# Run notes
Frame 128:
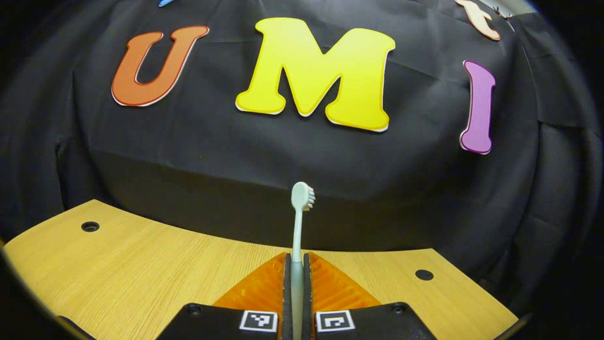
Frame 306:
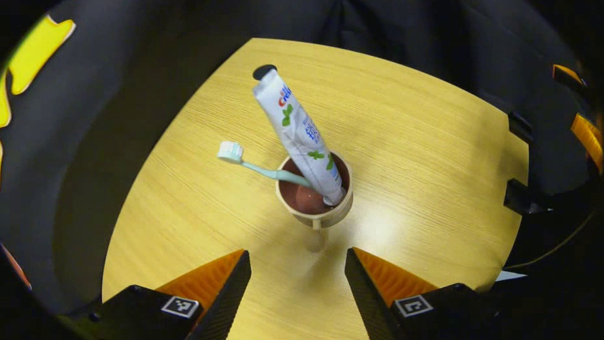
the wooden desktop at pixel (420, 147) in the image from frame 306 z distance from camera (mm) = 336
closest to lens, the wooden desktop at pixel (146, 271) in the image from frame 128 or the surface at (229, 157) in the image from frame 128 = wooden desktop at pixel (146, 271) in the image from frame 128
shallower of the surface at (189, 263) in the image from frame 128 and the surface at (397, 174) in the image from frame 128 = surface at (189, 263) in the image from frame 128
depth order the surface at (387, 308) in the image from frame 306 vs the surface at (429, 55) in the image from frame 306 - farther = surface at (429, 55) in the image from frame 306
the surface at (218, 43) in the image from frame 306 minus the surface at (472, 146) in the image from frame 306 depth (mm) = 112
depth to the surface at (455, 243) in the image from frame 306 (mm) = 268
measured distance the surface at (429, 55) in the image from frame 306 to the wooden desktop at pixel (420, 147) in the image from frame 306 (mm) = 448
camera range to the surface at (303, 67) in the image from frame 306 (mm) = 443
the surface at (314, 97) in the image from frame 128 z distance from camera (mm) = 492
